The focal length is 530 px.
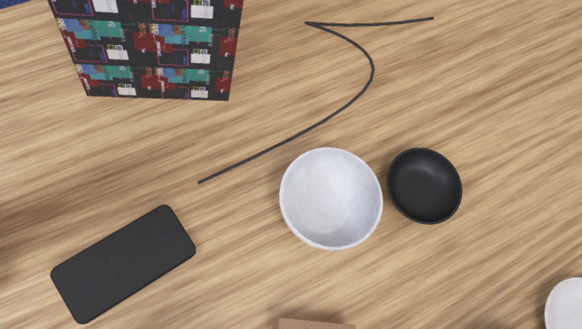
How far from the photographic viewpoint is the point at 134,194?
59.8 cm

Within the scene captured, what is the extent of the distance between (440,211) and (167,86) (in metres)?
0.356

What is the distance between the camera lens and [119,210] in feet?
1.933

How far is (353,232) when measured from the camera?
0.609m

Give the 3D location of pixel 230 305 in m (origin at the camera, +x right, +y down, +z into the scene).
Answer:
(-0.066, 0.153, 0.577)

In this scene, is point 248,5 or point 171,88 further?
point 248,5

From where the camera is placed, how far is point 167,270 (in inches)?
22.44

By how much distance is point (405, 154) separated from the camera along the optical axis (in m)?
0.650

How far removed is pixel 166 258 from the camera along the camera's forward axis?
0.573 meters

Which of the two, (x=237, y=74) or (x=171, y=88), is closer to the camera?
(x=171, y=88)

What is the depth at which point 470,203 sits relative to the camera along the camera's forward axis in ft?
2.191

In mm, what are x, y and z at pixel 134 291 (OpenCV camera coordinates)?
(-164, 133, 557)

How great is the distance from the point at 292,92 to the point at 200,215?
0.196m

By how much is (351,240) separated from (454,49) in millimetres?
328

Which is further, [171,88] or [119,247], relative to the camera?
[171,88]

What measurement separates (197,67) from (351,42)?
235 millimetres

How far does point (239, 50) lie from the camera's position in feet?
2.232
